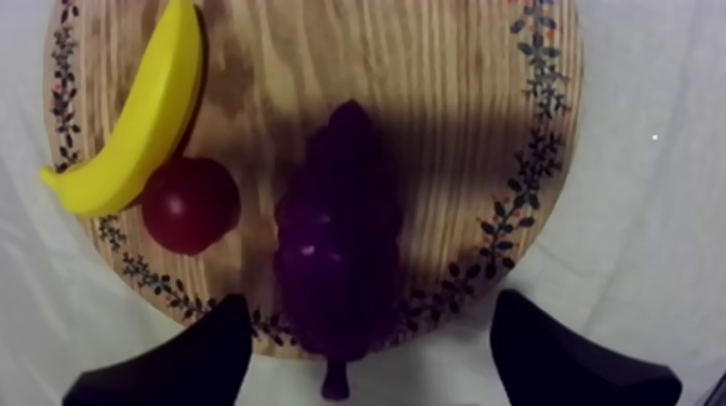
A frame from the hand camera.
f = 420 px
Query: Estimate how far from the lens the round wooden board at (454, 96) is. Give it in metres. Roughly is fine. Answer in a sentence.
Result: The camera sees the round wooden board at (454, 96) at a depth of 0.20 m.
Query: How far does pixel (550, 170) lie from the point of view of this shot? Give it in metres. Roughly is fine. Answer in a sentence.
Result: The z-distance from the camera to pixel (550, 170) is 0.19 m.
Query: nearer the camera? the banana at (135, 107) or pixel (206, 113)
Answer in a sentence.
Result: Between the banana at (135, 107) and pixel (206, 113), the one more in the foreground is the banana at (135, 107).
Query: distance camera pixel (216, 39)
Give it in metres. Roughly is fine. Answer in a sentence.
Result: Pixel (216, 39) is at a depth of 0.20 m.
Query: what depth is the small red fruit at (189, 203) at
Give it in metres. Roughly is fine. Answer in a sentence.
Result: From the lens, the small red fruit at (189, 203) is about 0.19 m away.
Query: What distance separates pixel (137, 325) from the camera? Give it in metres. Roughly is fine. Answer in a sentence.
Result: The distance from the camera to pixel (137, 325) is 0.28 m.
